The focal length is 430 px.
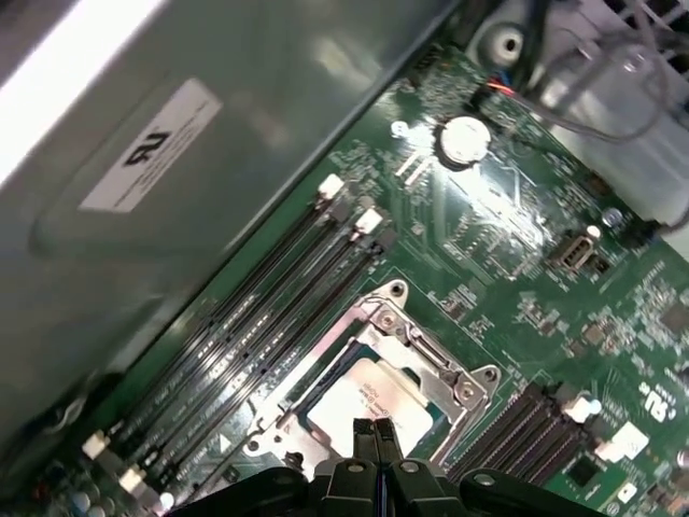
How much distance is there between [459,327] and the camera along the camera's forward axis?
18.7 cm

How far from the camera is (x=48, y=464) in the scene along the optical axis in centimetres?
19.1

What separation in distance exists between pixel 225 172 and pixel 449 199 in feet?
0.344

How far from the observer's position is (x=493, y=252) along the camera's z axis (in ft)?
0.613

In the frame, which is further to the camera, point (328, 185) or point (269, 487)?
point (328, 185)

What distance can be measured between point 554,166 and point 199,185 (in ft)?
0.499

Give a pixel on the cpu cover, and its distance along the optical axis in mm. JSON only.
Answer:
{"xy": [436, 361], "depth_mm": 183}

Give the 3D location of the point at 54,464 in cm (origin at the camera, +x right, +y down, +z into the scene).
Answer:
(-13.2, 9.1, 19.0)

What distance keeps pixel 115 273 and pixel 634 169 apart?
0.220 metres

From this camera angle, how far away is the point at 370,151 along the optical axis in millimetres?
187

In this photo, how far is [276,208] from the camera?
0.607 ft

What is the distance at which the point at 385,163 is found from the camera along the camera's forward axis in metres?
0.187

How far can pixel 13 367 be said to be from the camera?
106 millimetres

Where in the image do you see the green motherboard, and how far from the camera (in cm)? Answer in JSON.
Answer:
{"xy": [517, 248], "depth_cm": 18.7}

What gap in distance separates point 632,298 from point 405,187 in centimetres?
11.2

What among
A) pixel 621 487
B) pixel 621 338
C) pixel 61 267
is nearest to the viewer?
pixel 61 267

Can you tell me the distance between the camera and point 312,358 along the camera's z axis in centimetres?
18.6

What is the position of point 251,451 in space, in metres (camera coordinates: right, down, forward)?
(-0.042, 0.084, 0.188)

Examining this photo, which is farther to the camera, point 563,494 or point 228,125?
point 563,494
